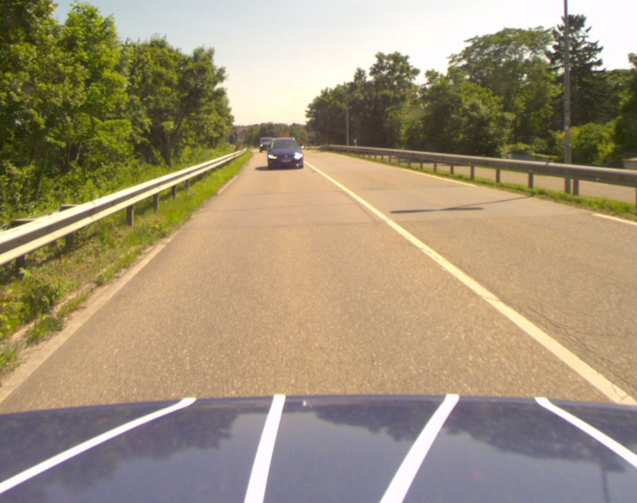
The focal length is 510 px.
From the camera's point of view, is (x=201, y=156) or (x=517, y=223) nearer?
(x=517, y=223)

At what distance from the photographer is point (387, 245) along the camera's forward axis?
856 centimetres

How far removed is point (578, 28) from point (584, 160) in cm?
6190

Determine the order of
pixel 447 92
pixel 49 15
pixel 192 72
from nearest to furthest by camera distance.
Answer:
pixel 49 15
pixel 192 72
pixel 447 92

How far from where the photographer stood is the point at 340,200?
14.6 m

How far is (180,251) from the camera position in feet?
25.6

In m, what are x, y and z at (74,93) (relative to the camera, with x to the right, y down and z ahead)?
(-6.48, -4.10, 12.57)

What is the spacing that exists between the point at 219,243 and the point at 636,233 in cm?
680

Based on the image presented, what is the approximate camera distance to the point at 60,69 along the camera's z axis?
38.8 feet

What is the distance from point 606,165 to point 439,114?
12198mm

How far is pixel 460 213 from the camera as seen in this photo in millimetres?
11595

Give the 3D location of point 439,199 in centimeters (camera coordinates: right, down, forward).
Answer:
(326, -147, 1429)

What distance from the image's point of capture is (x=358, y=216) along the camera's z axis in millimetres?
11503

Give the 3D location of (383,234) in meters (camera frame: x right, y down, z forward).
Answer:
(1.12, -0.32, 9.40)

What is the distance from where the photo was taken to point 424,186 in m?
17.8

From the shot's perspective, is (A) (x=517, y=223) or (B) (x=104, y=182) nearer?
(A) (x=517, y=223)

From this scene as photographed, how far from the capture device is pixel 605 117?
8079 centimetres

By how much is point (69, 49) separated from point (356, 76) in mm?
45609

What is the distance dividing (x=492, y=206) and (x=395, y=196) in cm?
303

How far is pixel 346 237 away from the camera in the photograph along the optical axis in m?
9.22

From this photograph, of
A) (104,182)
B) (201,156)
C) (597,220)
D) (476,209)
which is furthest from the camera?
(201,156)

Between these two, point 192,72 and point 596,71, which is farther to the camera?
point 596,71

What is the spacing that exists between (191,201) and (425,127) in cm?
2951
